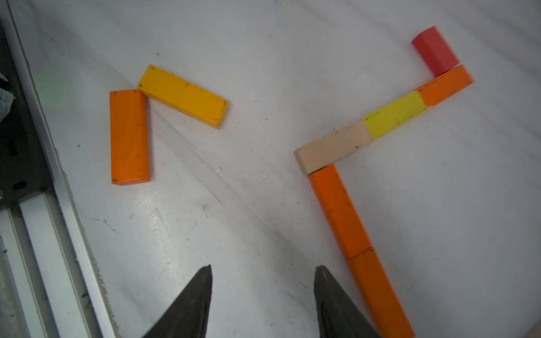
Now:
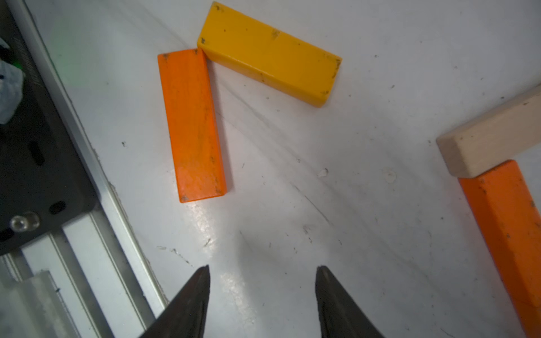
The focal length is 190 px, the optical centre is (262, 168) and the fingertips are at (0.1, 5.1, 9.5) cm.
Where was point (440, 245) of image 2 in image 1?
[297, 220]
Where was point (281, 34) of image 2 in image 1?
[190, 85]
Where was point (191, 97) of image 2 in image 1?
[128, 117]
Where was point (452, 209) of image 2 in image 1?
[305, 196]
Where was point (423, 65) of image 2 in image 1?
[285, 108]
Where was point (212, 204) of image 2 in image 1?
[137, 188]
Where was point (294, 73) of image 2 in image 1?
[197, 107]
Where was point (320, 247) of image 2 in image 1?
[214, 221]
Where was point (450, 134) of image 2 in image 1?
[297, 148]
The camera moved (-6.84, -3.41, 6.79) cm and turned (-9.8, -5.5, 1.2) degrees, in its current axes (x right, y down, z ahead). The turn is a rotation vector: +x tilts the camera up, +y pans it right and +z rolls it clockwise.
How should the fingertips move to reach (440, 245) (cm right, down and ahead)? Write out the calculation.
In image 1: (297, 220)
Lens distortion: small
Without the rotation = (297, 220) rotated by (9.8, 5.5, -1.2) degrees = (316, 186)
Disparity in x = 316 - 440 = -124 px
Pixels from centre = 316 - 262 = 54 px
Depth = (focal length × move right - pixels from centre × move ahead) / disparity = (190 × (-6.84) - 54 × 6.79) / (-124) = (-1299.6 - 366.66) / (-124) = -1666.26 / (-124) = 13.4 cm
Right of the camera ≈ 12.6 cm
Down from the camera ≈ 5.1 cm
From the fingertips = (right, down, depth) - fingertips = (12.6, 5.1, 13.4) - (0.1, 5.1, 9.5) = (12.5, 0.0, 3.9) cm
Between the fingers? no
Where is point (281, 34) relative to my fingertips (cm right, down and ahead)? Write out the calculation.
In image 1: (190, 85)
Lens distortion: small
Without the rotation = (190, 85) rotated by (9.8, 5.5, -1.2) degrees = (202, 48)
Disparity in x = 202 - 281 = -79 px
Pixels from centre = 202 - 262 = -60 px
Depth = (focal length × move right - pixels from centre × move ahead) / disparity = (190 × (-6.84) - (-60) × 6.79) / (-79) = (-1299.6 - (-407.4)) / (-79) = -892.2 / (-79) = 11.3 cm
Right of the camera ≈ 1.1 cm
Down from the camera ≈ -7.4 cm
From the fingertips = (right, down, depth) - fingertips = (1.1, -7.4, 11.3) - (0.1, 5.1, 9.5) = (1.0, -12.5, 1.8) cm
Between the fingers? no
